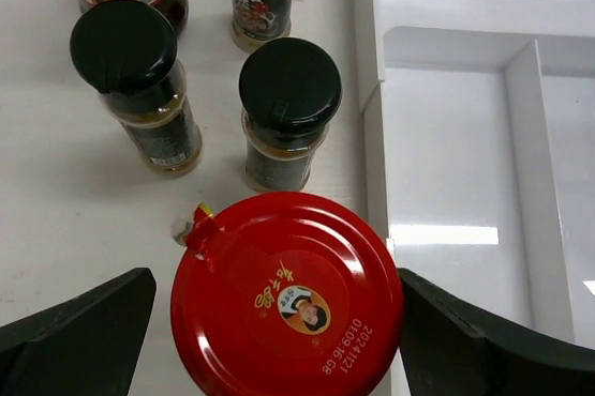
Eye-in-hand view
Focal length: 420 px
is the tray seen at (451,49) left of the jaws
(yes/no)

no

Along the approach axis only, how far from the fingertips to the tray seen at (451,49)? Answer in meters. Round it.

Still 0.18 m.

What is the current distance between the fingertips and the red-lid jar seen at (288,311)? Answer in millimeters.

37 mm in a straight line.

